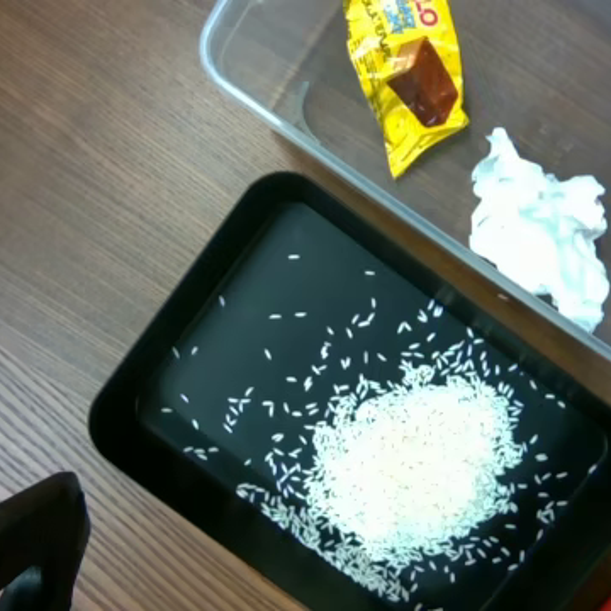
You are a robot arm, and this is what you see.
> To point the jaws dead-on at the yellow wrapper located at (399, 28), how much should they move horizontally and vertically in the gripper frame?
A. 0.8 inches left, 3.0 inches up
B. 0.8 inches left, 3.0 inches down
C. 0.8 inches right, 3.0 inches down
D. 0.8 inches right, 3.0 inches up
D
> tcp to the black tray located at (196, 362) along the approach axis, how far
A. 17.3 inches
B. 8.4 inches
B
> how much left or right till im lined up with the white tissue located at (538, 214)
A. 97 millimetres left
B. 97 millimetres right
B
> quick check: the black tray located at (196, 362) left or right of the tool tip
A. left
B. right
A
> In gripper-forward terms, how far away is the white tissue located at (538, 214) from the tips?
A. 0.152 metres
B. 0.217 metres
B
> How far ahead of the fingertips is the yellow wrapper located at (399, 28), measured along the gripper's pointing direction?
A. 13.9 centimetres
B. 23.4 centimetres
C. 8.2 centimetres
B
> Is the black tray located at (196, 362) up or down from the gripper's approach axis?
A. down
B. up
A
